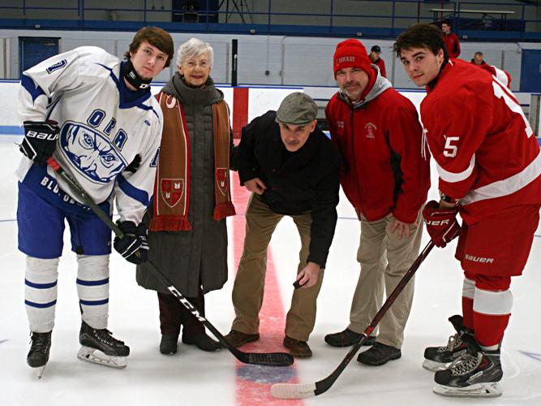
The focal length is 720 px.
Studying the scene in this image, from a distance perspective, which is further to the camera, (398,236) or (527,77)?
(527,77)

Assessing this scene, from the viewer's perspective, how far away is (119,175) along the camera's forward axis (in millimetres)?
2743

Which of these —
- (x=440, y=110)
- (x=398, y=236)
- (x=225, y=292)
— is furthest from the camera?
(x=225, y=292)

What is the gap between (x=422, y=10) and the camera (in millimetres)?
17610

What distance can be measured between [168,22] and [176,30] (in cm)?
61

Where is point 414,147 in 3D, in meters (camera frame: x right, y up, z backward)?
(0.55, 0.21, -2.76)

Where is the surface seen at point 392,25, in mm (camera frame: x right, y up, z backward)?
(2722, 3939, -15958)

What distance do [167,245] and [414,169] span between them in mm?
1026

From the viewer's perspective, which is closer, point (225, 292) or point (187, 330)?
point (187, 330)

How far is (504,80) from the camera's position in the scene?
271 cm

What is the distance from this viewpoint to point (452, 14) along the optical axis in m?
16.5

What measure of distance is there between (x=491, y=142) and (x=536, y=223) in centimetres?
35

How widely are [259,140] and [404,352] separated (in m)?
1.08

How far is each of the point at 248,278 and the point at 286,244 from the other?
1.81 metres

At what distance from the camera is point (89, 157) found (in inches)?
103

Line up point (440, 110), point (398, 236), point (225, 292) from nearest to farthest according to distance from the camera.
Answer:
point (440, 110)
point (398, 236)
point (225, 292)

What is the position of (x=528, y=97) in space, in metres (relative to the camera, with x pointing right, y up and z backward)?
(5.34, 2.19, -14.86)

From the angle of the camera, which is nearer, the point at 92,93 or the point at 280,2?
the point at 92,93

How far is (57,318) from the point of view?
129 inches

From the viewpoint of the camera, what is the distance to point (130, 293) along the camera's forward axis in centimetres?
370

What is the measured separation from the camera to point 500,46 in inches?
623

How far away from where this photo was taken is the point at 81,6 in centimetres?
1635

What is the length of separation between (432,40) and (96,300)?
1577mm
